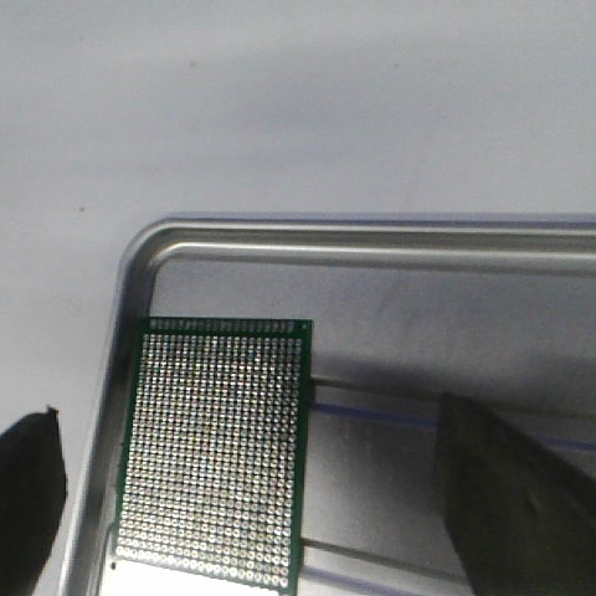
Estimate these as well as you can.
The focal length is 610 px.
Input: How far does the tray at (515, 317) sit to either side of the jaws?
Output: 0.072m to the right
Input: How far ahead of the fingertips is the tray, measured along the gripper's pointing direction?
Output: 0.055m
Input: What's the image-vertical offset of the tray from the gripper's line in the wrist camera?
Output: 0.004m up
